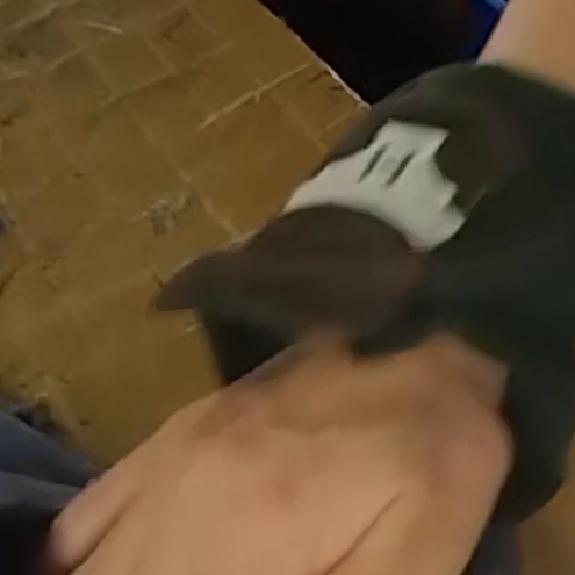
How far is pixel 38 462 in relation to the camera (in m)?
0.334

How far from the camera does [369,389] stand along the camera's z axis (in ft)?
0.706

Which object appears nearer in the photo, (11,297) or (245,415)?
(245,415)

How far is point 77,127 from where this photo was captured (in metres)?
0.450

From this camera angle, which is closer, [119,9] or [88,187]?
[88,187]

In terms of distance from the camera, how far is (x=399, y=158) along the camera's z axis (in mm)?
255

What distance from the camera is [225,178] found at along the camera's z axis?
0.434m

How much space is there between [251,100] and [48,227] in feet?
0.390

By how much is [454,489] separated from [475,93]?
11.6cm

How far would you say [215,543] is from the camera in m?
0.198

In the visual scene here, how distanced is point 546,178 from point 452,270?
0.130 ft

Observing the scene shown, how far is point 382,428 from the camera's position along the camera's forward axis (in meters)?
0.206

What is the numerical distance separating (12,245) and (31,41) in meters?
0.134

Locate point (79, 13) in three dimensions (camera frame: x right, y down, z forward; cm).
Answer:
(-11.2, -14.7, 49.8)

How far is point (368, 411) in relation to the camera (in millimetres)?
209

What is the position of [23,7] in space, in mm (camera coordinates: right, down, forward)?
(-142, -151, 499)

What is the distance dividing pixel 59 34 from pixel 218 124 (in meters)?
0.111

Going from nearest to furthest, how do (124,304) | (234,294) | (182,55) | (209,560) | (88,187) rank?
(209,560)
(234,294)
(124,304)
(88,187)
(182,55)

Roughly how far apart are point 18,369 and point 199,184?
12.1 centimetres

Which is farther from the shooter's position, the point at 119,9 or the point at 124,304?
the point at 119,9

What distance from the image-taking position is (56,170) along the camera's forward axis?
1.427 feet

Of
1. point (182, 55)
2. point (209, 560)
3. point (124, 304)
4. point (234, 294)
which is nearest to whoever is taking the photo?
point (209, 560)

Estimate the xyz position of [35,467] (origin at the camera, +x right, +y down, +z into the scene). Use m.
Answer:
(-0.092, 0.066, 0.333)
